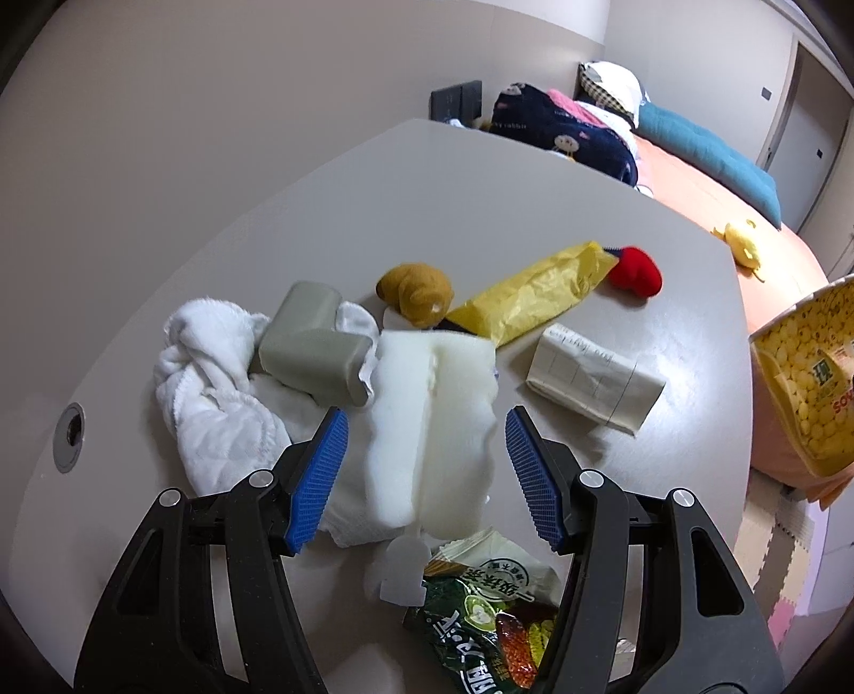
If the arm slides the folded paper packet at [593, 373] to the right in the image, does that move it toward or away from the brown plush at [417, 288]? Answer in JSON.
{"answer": "away from"}
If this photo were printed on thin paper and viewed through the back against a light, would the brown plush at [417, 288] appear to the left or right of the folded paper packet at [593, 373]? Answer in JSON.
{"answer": "right"}
